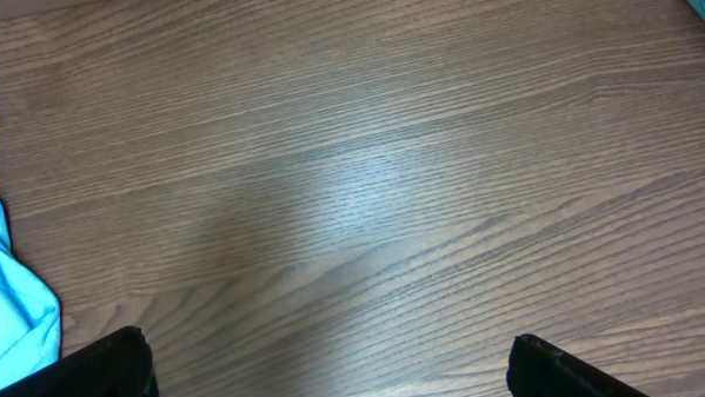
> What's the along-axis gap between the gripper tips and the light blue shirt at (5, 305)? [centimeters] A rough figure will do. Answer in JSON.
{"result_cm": 16}
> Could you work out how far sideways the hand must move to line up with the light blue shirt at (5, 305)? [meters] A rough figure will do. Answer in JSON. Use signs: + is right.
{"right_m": -0.25}
